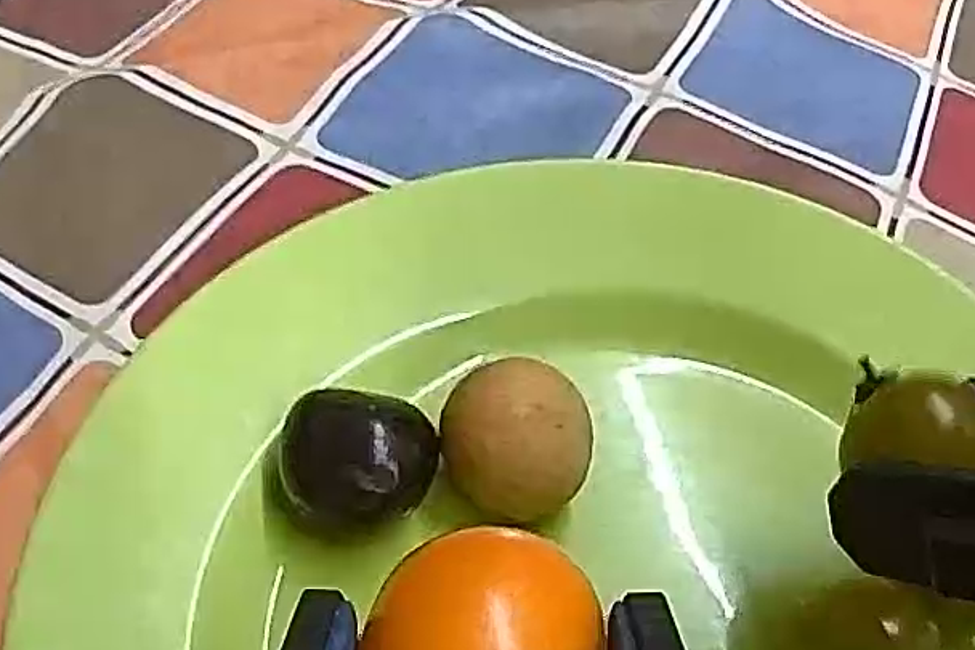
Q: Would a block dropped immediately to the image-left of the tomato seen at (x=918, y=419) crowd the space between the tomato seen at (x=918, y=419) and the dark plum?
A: yes
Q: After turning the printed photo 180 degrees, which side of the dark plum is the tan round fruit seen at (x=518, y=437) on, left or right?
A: left
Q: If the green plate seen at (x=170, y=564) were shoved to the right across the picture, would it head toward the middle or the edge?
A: the middle
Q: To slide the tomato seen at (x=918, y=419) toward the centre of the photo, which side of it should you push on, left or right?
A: right
